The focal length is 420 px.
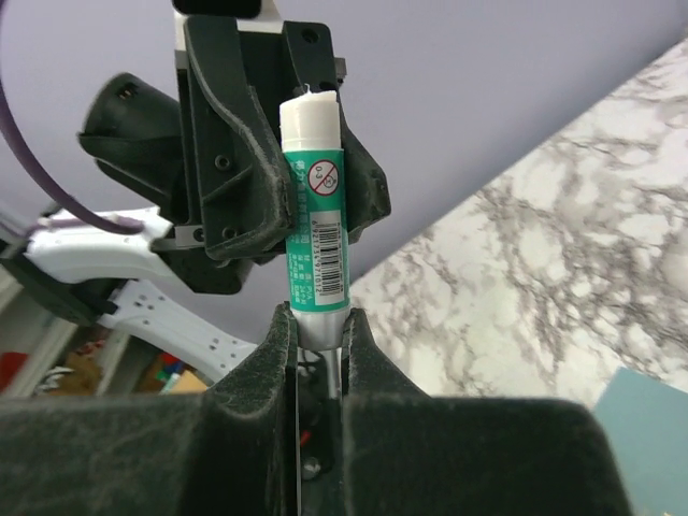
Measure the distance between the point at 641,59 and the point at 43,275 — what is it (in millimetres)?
892

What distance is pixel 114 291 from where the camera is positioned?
0.477 m

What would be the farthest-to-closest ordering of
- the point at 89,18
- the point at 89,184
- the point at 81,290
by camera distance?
1. the point at 89,184
2. the point at 89,18
3. the point at 81,290

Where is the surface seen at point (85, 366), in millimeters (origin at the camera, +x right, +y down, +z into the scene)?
(-1411, 566, 2247)

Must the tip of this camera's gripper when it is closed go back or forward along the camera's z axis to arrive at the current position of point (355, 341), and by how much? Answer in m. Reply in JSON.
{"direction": "back", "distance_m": 0.041}

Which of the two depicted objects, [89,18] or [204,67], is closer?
[204,67]

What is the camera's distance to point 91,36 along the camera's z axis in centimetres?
58.6

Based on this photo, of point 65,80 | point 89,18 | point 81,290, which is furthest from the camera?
point 65,80

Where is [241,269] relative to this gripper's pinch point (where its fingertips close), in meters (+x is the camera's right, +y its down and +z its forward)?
(-0.072, -0.013, 0.161)

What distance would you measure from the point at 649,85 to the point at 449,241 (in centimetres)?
36.4

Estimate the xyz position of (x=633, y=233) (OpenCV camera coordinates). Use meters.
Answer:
(0.329, -0.031, 0.479)

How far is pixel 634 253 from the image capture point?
18.29 inches

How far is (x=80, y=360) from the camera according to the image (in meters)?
2.243

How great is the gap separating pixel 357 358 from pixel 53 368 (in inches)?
101.82

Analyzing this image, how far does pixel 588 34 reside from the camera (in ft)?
2.136

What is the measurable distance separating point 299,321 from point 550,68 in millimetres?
724

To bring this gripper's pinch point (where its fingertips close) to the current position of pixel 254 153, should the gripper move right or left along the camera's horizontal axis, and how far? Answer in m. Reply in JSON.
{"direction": "left", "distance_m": 0.022}

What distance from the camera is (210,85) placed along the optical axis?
0.510 feet

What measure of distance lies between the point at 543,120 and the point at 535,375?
47.1 centimetres

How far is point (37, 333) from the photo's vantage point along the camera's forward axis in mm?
2426

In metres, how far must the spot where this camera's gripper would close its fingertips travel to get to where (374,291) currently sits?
0.610

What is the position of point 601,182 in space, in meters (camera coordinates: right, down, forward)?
(0.340, -0.105, 0.558)

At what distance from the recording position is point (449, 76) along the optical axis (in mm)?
668

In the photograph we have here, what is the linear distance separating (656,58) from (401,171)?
446 millimetres

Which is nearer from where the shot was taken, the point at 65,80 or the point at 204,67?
the point at 204,67

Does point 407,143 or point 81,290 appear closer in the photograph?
point 81,290

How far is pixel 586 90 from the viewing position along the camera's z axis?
697 millimetres
